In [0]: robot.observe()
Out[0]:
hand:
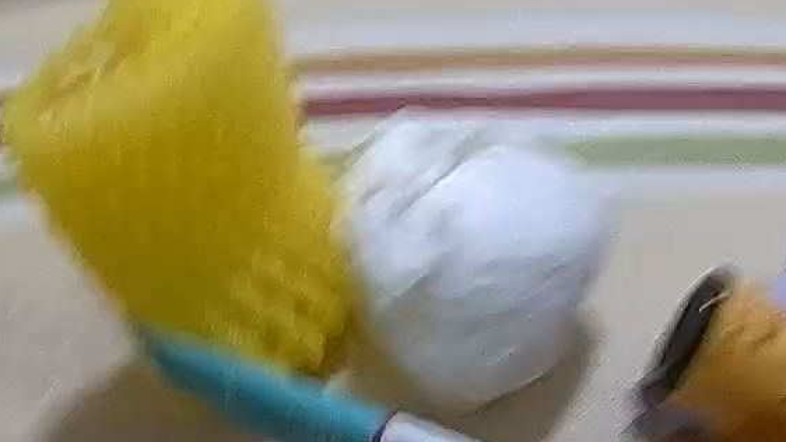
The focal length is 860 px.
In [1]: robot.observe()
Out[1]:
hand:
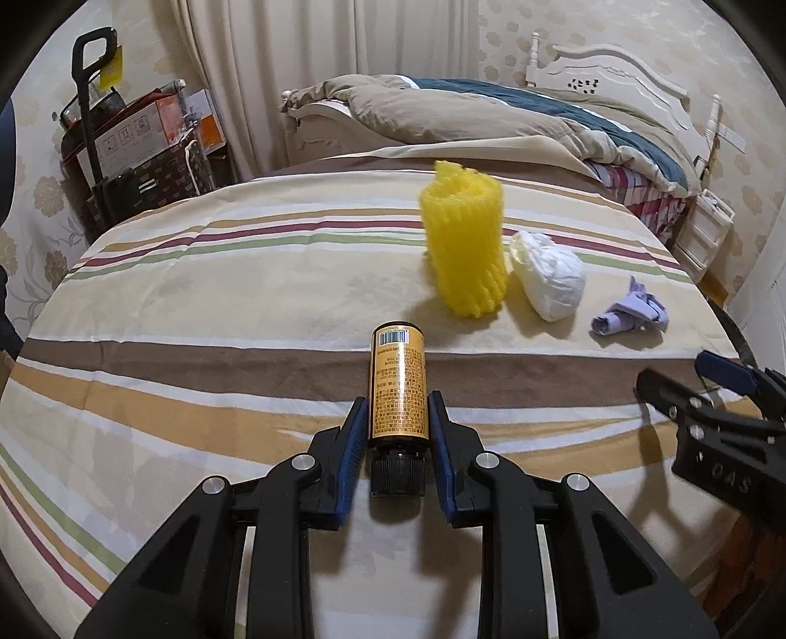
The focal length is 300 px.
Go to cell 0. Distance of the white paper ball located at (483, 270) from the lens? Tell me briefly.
Around 141 mm.
